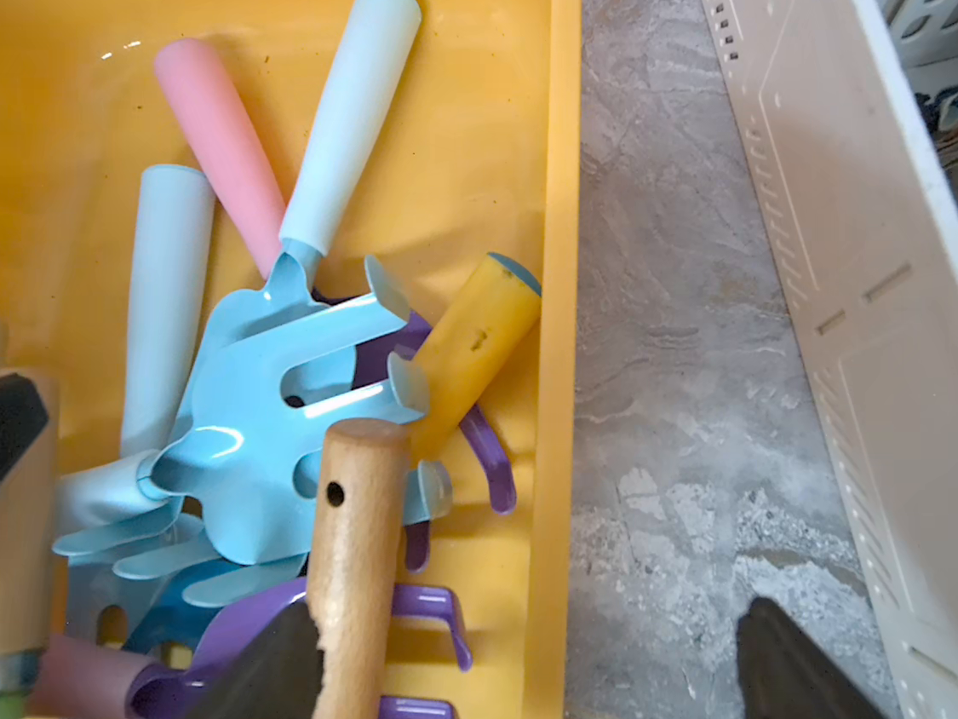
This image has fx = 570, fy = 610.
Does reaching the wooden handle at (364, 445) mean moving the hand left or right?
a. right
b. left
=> b
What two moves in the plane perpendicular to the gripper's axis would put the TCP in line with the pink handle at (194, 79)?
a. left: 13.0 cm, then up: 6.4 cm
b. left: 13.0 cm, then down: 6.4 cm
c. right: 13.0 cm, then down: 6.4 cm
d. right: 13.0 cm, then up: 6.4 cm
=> a
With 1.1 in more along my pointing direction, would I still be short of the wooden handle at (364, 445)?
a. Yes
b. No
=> a
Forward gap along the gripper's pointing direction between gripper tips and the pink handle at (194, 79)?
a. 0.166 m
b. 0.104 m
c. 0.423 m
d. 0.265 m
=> a
